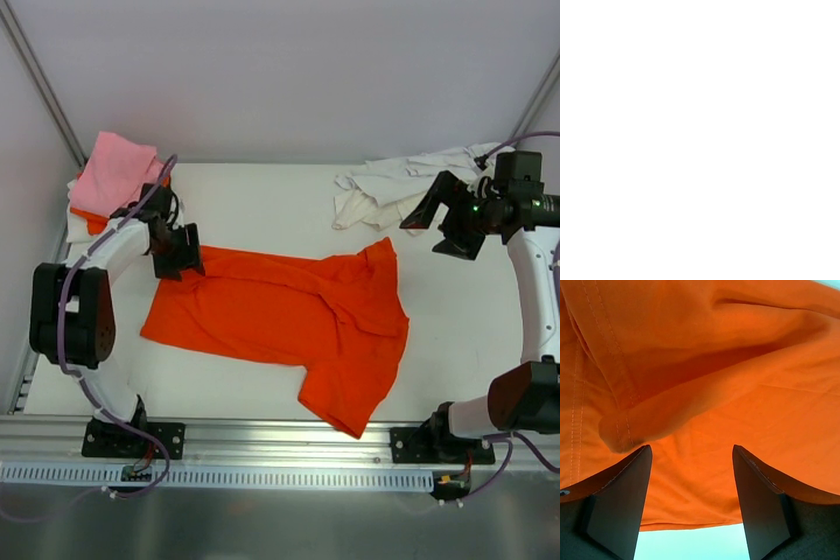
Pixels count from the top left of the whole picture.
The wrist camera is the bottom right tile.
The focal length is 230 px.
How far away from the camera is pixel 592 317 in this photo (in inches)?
4.87

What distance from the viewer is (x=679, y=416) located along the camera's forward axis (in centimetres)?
14.7

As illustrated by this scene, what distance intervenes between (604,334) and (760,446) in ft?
0.58

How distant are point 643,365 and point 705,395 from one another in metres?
0.05

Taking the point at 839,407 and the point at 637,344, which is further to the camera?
the point at 839,407

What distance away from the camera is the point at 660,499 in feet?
0.76

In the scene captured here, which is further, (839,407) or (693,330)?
(839,407)

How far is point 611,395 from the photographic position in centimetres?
16.1

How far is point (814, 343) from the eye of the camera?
169 mm

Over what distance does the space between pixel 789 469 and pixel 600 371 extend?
23.2 centimetres

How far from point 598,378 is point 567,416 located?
0.119 feet

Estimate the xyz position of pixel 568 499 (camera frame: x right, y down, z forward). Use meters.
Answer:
(-0.037, 0.022, 0.063)

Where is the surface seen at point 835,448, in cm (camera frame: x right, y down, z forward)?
(16.5, 3.5, 28.0)

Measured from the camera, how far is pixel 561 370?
0.467ft

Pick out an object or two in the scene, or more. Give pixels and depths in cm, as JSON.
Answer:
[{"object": "orange cloth", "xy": [739, 367], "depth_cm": 15.8}]

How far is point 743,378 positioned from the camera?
15.7 cm

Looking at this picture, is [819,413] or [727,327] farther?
[819,413]

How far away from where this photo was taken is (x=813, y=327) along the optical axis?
0.546 feet
